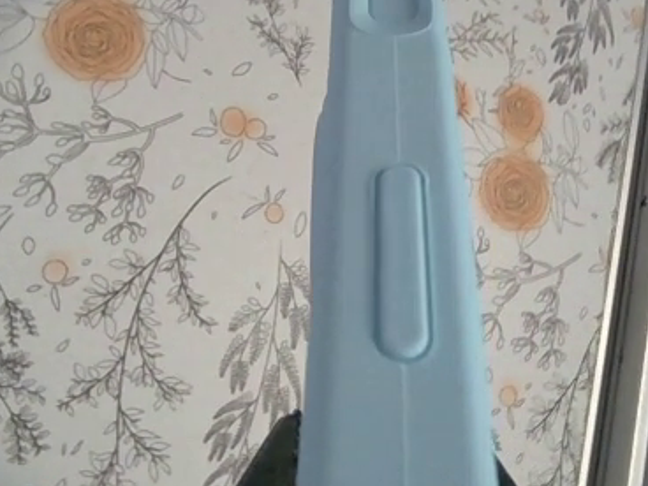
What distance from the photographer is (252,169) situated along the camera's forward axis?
325 millimetres

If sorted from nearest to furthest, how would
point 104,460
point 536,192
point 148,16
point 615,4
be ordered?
1. point 104,460
2. point 148,16
3. point 536,192
4. point 615,4

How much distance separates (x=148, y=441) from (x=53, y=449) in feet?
0.111

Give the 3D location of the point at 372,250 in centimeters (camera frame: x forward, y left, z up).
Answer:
(6.1, -0.4, -0.1)

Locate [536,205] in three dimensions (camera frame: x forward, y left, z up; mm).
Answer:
(370, -104, 19)

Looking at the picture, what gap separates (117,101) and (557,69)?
0.723 ft

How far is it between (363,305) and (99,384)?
25.7 cm

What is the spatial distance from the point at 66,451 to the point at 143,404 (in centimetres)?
3.1

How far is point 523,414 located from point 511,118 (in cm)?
14.1

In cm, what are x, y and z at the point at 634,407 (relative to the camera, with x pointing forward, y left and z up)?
(37.1, -15.2, -8.0)

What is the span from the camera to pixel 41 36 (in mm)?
303

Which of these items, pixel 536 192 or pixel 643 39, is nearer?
pixel 536 192

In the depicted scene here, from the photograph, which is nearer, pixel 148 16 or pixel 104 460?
pixel 104 460

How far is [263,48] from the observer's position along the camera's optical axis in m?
0.333

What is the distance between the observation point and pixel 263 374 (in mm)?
316

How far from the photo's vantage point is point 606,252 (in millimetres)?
380

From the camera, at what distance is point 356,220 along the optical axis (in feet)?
0.206

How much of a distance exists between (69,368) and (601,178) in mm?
267

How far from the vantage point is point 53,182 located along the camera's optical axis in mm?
298

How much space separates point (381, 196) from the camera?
64 millimetres

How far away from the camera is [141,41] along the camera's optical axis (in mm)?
315

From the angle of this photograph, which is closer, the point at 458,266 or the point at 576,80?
the point at 458,266

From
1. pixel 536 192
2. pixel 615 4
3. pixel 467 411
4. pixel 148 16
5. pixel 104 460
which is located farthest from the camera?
pixel 615 4
